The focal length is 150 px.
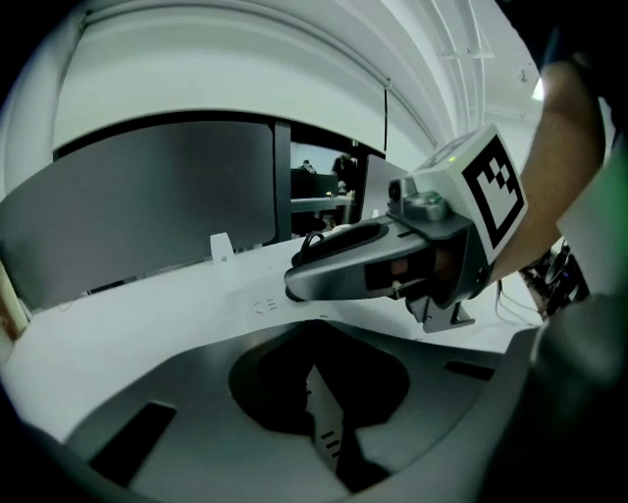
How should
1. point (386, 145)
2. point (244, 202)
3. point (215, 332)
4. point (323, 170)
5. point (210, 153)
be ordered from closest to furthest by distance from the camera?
point (215, 332), point (210, 153), point (244, 202), point (323, 170), point (386, 145)

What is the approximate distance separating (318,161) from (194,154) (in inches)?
24.58

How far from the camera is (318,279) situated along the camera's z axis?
98mm

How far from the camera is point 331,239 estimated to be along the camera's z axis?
142 mm

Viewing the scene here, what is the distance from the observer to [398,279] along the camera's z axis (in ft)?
0.29

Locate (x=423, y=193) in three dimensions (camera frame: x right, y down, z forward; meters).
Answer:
(0.087, -0.046, 0.097)

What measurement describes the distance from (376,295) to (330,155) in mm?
816

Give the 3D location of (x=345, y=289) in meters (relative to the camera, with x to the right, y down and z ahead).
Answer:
(0.022, 0.025, 0.094)

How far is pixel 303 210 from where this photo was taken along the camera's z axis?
2.334 ft

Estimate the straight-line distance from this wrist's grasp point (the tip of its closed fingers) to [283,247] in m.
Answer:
0.26

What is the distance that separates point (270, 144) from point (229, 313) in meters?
0.29

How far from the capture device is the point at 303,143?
59.8 cm

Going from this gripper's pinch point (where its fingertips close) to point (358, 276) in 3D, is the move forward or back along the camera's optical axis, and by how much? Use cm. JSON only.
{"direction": "back", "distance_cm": 2.1}

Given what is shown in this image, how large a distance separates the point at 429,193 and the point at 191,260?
1.148 feet

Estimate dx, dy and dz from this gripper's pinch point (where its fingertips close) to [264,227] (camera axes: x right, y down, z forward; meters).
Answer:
(-0.111, -0.103, 0.195)

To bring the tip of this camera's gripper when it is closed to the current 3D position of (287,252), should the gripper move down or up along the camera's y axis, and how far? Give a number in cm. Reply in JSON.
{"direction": "up", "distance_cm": 4.9}

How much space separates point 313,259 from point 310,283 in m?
0.02

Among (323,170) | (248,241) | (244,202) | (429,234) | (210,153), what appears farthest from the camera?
(323,170)

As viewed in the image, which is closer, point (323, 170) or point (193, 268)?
point (193, 268)

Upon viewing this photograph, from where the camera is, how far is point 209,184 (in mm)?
207

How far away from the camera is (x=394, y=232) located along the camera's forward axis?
0.10 m

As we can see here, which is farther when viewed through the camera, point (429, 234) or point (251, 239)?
point (251, 239)

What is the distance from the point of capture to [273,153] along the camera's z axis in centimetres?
53.5

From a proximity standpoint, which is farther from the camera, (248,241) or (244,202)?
(248,241)

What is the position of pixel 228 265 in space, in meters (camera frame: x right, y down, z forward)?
(-0.156, 0.027, 0.251)

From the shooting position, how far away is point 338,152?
72.5 centimetres

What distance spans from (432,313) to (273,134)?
2.347 ft
